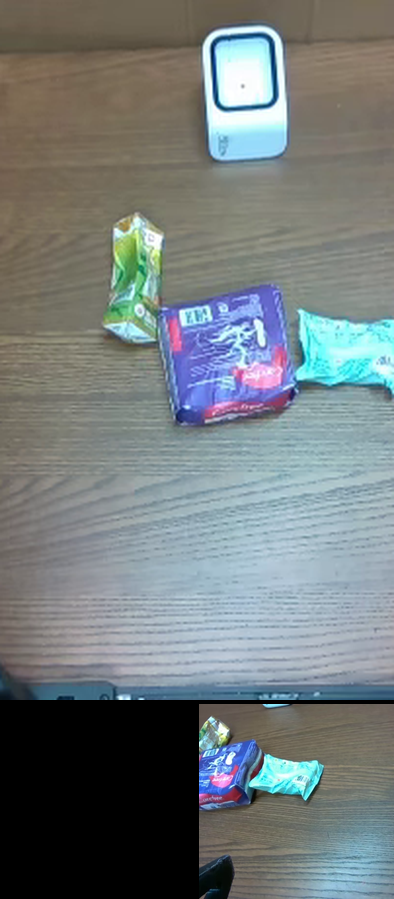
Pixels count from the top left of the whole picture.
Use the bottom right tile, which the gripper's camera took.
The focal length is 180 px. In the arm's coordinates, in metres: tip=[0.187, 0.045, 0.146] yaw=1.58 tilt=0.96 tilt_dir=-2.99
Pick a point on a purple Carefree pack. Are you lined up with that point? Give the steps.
Purple Carefree pack: pixel (222, 775)
Where the gripper would land if lowered vertically: (340, 885)
Gap right in the image: about -0.190 m
Gap up in the image: about 0.171 m
Image right, in the arm's axes = (cos(yaw), sin(yaw)) = (cos(1.58), sin(1.58)) = (-0.009, 1.000)
Image up, in the arm's axes = (-sin(yaw), cos(yaw)) = (-1.000, -0.009)
Move = gap right * image right + gap up * image up = -0.190 * (-0.009, 1.000) + 0.171 * (-1.000, -0.009) = (-0.169, -0.192) m
Goal = tip + move = (0.187, 0.045) + (-0.169, -0.192) = (0.018, -0.147) m
Length of the move = sqrt((-0.169)^2 + (-0.192)^2) = 0.256 m
Lined up (within 0.02 m)? 0.256 >= 0.02, so no
